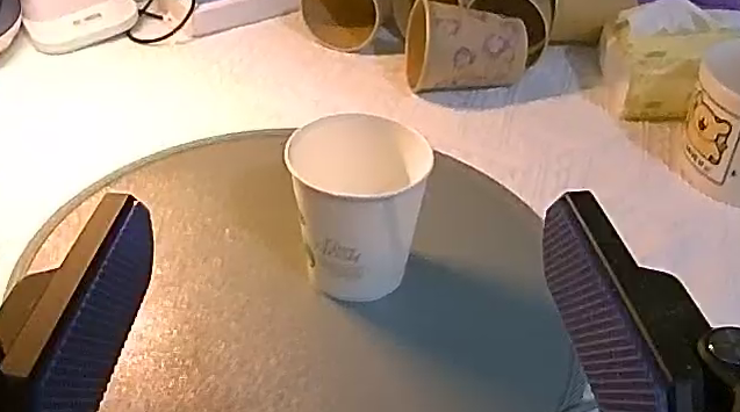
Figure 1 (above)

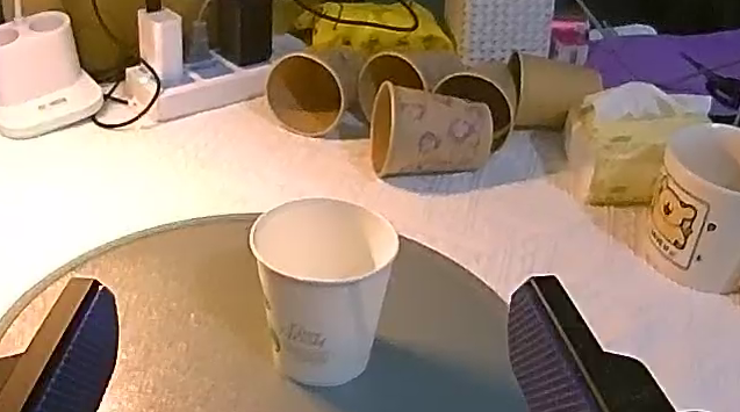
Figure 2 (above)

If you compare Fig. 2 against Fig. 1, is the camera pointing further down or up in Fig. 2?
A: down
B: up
B
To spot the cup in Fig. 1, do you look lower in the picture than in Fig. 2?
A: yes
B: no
B
